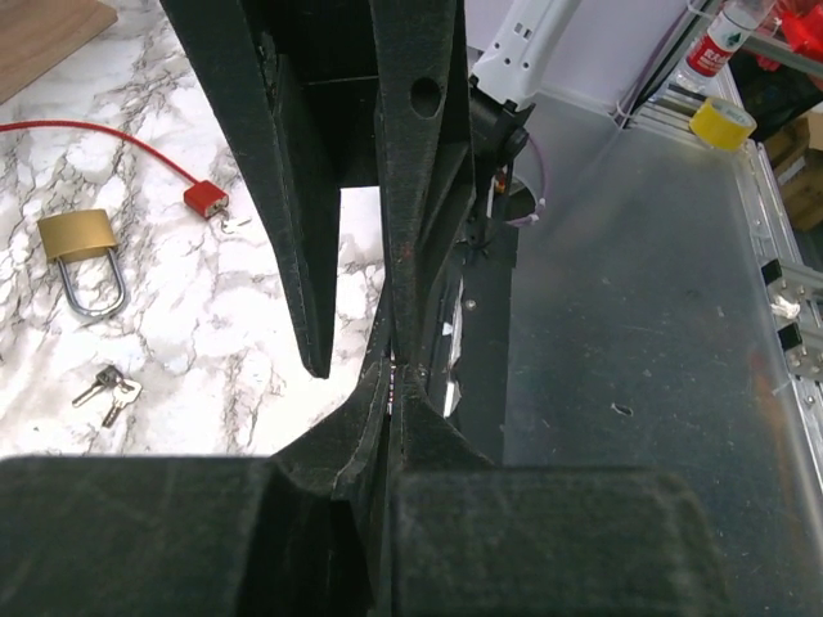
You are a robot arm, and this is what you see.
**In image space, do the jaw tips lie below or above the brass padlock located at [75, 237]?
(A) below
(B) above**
(A)

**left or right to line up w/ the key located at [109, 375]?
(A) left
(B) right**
(A)

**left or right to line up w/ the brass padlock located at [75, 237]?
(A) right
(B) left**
(B)

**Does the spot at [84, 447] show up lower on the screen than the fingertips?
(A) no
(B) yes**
(B)

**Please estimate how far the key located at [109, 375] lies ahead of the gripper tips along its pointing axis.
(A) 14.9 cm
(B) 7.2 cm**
(A)

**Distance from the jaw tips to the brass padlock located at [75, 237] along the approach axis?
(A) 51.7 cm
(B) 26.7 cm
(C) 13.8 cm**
(B)

